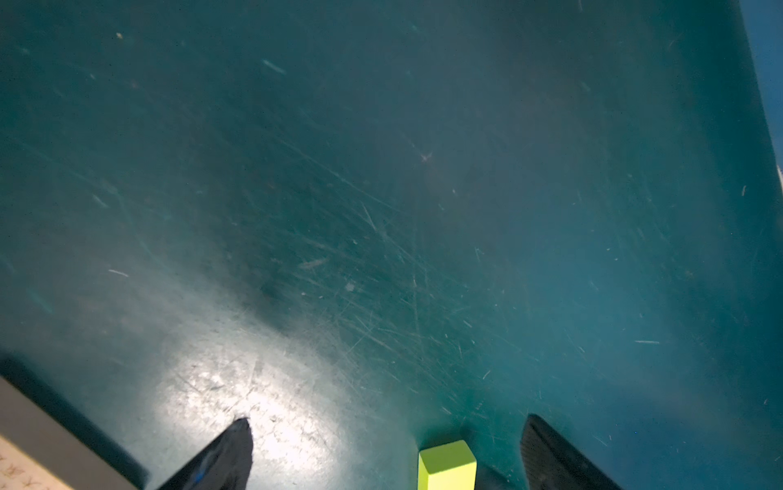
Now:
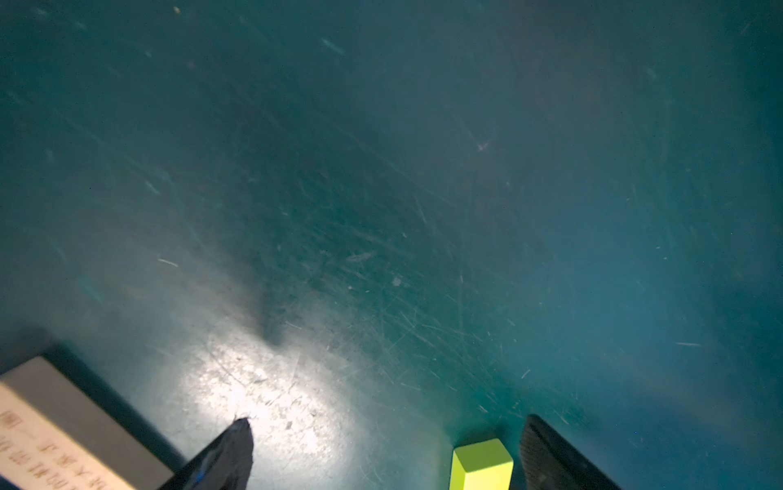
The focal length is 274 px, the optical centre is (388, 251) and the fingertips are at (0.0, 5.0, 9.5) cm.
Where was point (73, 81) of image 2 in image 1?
[18, 102]
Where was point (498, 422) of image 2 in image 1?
[462, 424]
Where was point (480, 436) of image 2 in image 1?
[445, 437]
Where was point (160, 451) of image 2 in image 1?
[116, 460]
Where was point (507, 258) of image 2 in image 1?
[459, 262]
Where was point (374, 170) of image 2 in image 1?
[320, 180]
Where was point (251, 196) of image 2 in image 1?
[200, 207]
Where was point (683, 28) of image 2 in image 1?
[612, 46]
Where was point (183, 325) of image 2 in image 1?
[136, 334]
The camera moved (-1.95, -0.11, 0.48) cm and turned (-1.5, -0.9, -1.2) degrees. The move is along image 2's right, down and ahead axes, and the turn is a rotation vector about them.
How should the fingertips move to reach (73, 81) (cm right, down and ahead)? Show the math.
In image 1: (18, 102)
Lens distortion: small
With the camera's turn undone = (18, 102) rotated by (1.5, 0.9, 1.2) degrees = (28, 88)
Disparity in x = 28 − 73 = -45 px
Pixels from centre = 28 − 388 = -360 px
Depth = (focal length × move right − pixels from centre × move ahead) / disparity = (274 × (-1.95) − (-360) × 0.48) / (-45) = (-534.3 − (-172.8)) / (-45) = -361.5 / (-45) = 8.0 cm
Right of the camera ≈ -9.3 cm
Down from the camera ≈ -4.7 cm
Offset = (right, down, depth) − fingertips = (-9.3, -4.7, 8.0) − (0.0, 5.0, 9.5) = (-9.3, -9.7, -1.5) cm
Between the fingers? no
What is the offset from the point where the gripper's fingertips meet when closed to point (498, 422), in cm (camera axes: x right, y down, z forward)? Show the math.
In image 1: (462, 424)
Lens distortion: small
With the camera's turn undone = (462, 424) rotated by (1.5, 0.9, 1.2) degrees = (462, 416)
Disparity in x = 462 − 498 = -36 px
Pixels from centre = 462 − 388 = 74 px
Depth = (focal length × move right − pixels from centre × move ahead) / disparity = (274 × (-1.95) − 74 × 0.48) / (-36) = (-534.3 − 35.52) / (-36) = -569.82 / (-36) = 15.8 cm
Right of the camera ≈ 6.3 cm
Down from the camera ≈ 9.2 cm
Offset = (right, down, depth) − fingertips = (6.3, 9.2, 15.8) − (0.0, 5.0, 9.5) = (6.3, 4.2, 6.3) cm
Between the fingers? no
